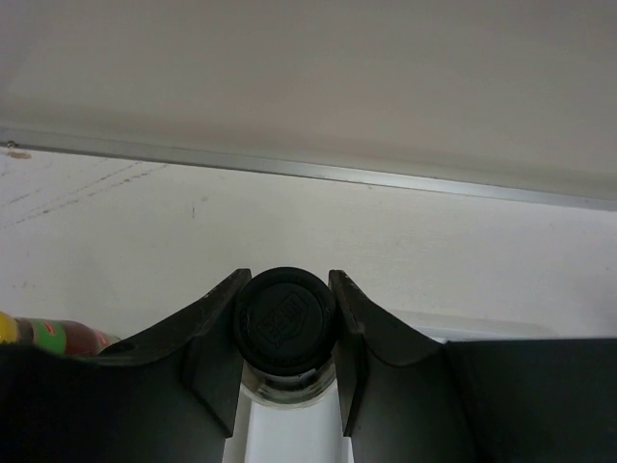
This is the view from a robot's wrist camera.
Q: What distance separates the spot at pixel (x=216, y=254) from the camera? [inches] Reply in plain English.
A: It's roughly 17.5 inches from the lens.
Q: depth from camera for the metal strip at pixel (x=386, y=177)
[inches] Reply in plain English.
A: It's 20.0 inches away.
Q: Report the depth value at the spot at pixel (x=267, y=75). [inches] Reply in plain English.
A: It's roughly 15.2 inches from the lens.
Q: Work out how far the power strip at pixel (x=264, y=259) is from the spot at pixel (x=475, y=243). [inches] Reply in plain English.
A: I don't see a power strip.
